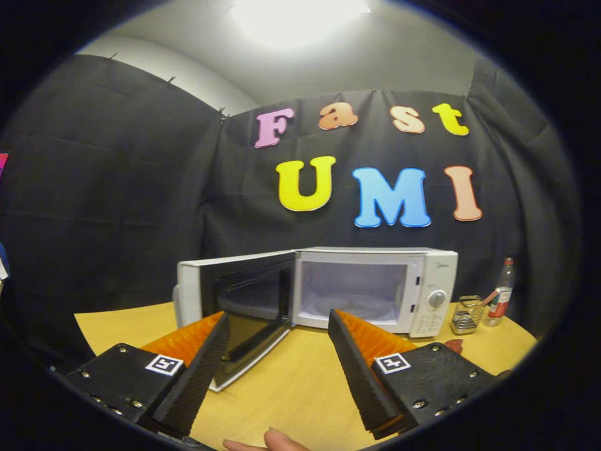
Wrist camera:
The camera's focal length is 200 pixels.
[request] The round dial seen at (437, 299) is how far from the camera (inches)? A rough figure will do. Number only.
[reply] 13
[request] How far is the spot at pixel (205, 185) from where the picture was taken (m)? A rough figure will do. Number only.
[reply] 1.12
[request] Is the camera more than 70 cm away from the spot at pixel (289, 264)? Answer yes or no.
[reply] No.
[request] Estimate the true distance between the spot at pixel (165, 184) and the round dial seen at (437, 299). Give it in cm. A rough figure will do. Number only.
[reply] 123
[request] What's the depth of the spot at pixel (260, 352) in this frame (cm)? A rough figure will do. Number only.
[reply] 32
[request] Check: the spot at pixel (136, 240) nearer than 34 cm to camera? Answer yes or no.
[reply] No.
